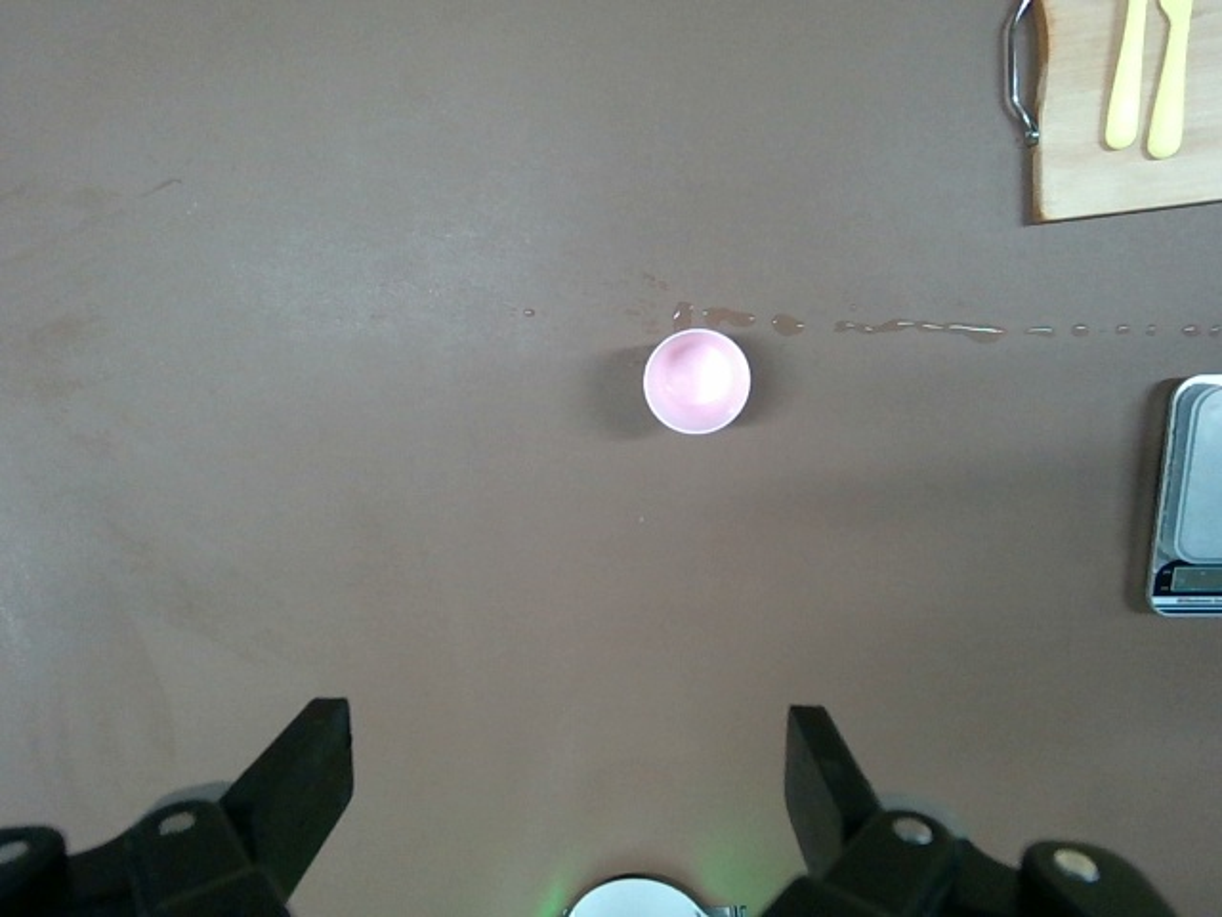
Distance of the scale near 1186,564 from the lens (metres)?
0.602 m
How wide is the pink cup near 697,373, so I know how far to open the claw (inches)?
3.1 in
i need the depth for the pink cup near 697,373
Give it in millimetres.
604 mm
